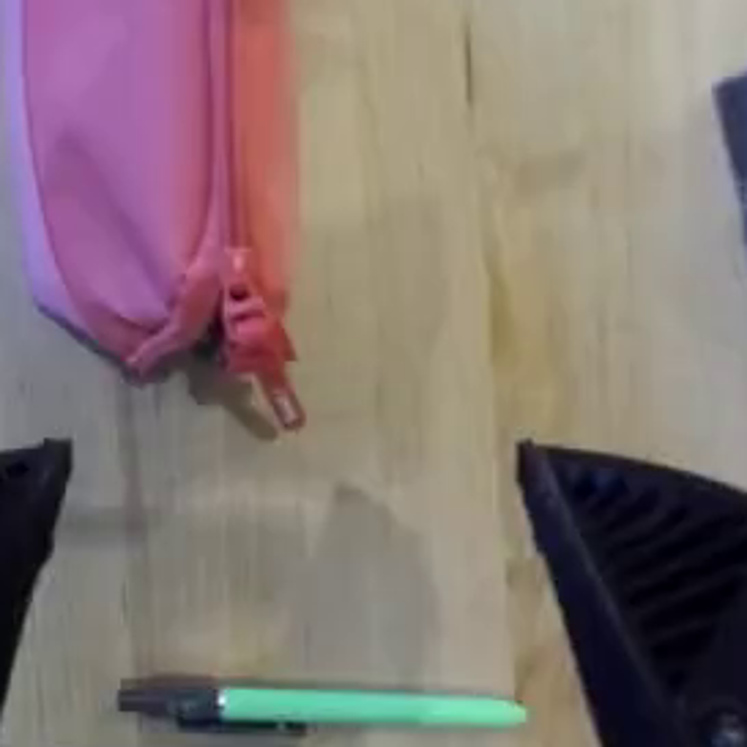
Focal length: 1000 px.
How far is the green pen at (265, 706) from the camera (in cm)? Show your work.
Physical size ≈ 14.3 cm
Opposite edges: (118, 698), (520, 722)
Size in pixels = √((520 − 118)² + (722 − 698)²) = 403 px
Distance from the camera = focal length × physical size / size in pixels = 1000 × 14.3 / 403 = 35.5 cm
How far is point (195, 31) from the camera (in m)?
0.253
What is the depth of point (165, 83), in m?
0.254
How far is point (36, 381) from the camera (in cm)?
32.1
